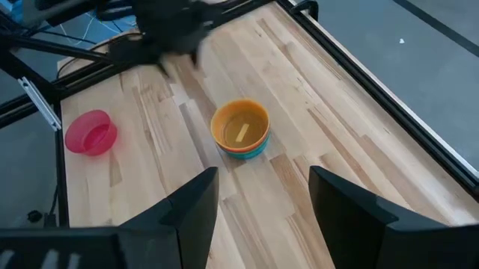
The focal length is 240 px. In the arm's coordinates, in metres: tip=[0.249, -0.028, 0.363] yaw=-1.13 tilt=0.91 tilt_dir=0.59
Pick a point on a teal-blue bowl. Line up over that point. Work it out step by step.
Teal-blue bowl: pixel (245, 155)
Going straight down, the gripper lands at: (291, 252)
Error right in the image ≈ -0.077 m
Error up in the image ≈ 0.184 m
Image right, in the arm's axes = (cos(yaw), sin(yaw)) = (cos(-1.13), sin(-1.13)) = (0.427, -0.904)
Image up, in the arm's axes = (-sin(yaw), cos(yaw)) = (0.904, 0.427)
Move = error right × image right + error up × image up = -0.077 × (0.427, -0.904) + 0.184 × (0.904, 0.427) = (0.133, 0.148) m
New position = tip + move = (0.249, -0.028) + (0.133, 0.148) = (0.382, 0.120) m
Distance to move = √(0.133² + 0.148²) = 0.199 m
Lined up already (within 0.02 m)? 0.199 ≥ 0.02, so no
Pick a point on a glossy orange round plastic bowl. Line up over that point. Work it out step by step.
Glossy orange round plastic bowl: pixel (242, 107)
Going straight down, the gripper lands at: (291, 252)
Error right in the image ≈ -0.079 m
Error up in the image ≈ 0.295 m
Image right, in the arm's axes = (cos(yaw), sin(yaw)) = (cos(-1.13), sin(-1.13)) = (0.427, -0.904)
Image up, in the arm's axes = (-sin(yaw), cos(yaw)) = (0.904, 0.427)
Move = error right × image right + error up × image up = -0.079 × (0.427, -0.904) + 0.295 × (0.904, 0.427) = (0.233, 0.197) m
New position = tip + move = (0.249, -0.028) + (0.233, 0.197) = (0.482, 0.169) m
Distance to move = √(0.233² + 0.197²) = 0.305 m
Lined up already (within 0.02 m)? 0.305 ≥ 0.02, so no
